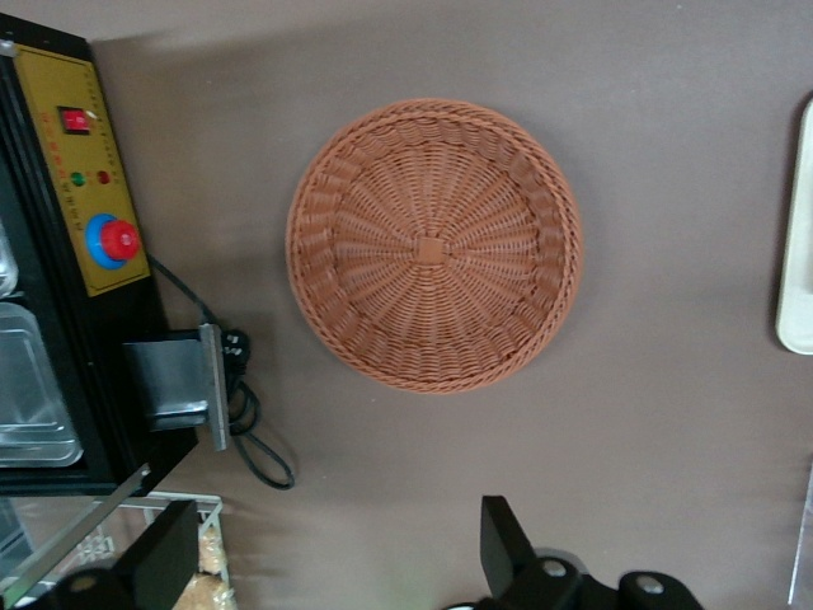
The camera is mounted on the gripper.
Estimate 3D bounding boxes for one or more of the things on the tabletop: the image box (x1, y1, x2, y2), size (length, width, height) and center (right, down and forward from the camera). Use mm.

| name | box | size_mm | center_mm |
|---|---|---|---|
| round wicker basket | [287, 99, 582, 394] | [282, 281, 60] | [25, -53, 511] |

